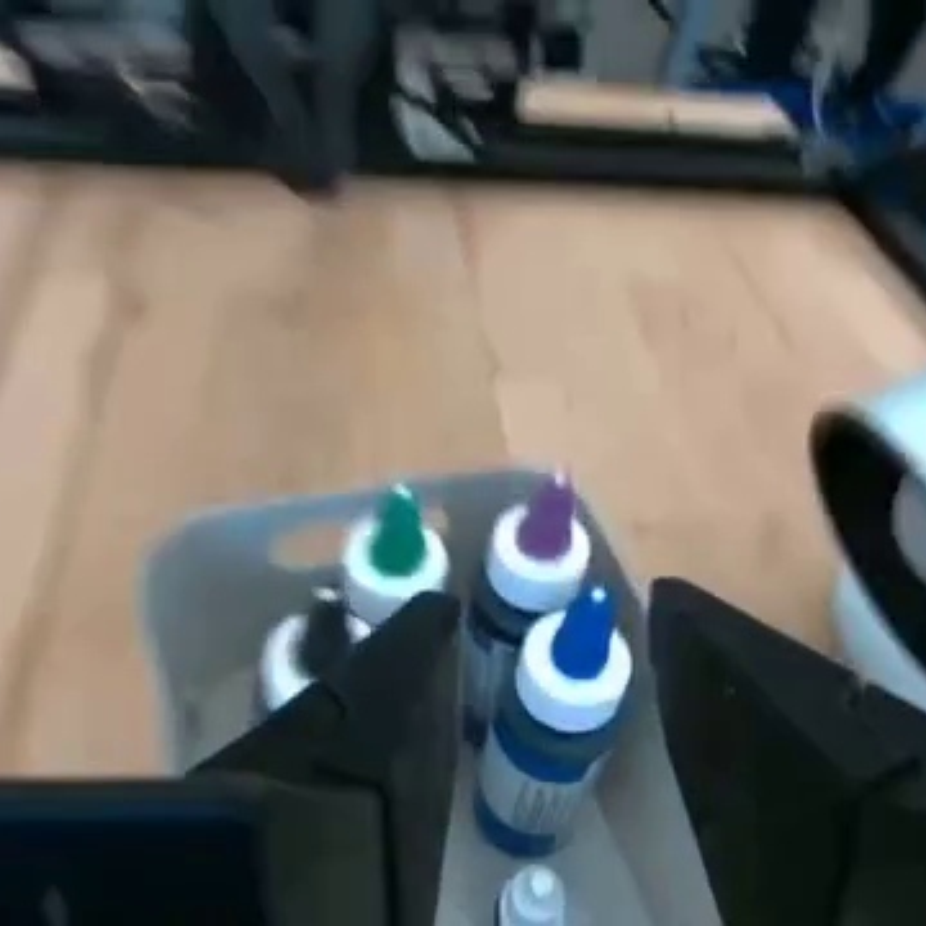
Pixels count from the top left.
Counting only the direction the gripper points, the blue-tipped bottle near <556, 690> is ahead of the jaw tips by 72 millimetres.
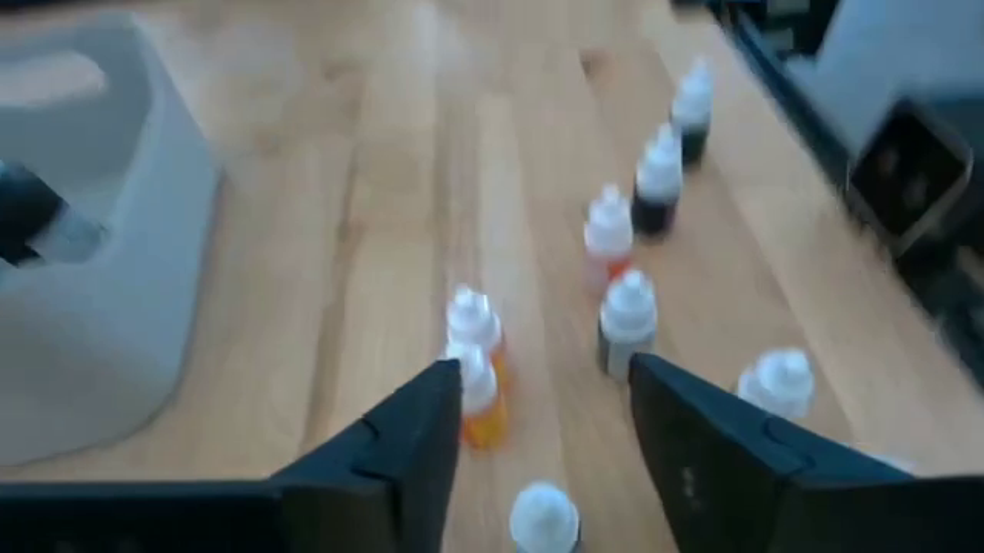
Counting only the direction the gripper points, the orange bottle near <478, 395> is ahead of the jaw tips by 33 millimetres.
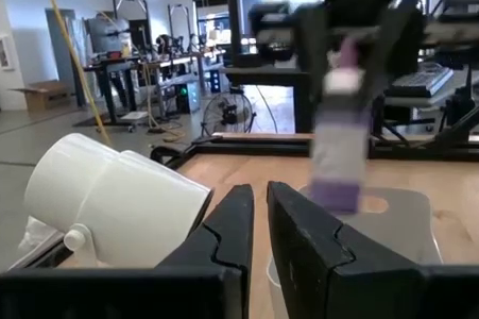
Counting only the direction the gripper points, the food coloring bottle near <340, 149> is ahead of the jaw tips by 104 millimetres.
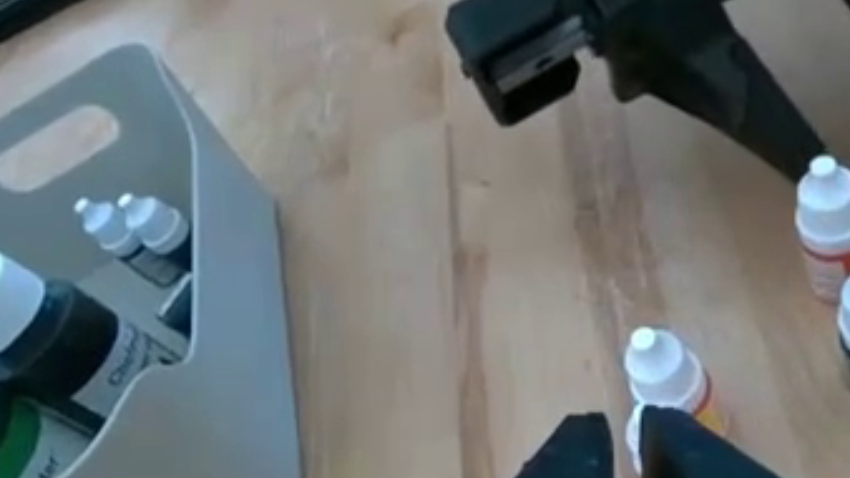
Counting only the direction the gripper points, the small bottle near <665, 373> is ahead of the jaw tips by 74 millimetres.
